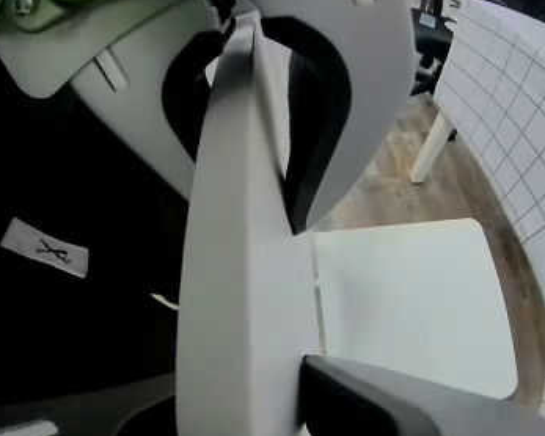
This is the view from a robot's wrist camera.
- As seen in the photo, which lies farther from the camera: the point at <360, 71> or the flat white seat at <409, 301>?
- The flat white seat at <409, 301>
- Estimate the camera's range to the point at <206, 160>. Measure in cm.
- Around 7.7 centimetres
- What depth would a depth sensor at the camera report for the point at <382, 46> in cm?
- Around 4.7 centimetres
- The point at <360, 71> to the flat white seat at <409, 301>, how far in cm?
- Around 47.4 centimetres
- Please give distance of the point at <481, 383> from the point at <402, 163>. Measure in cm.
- Around 96.9 centimetres
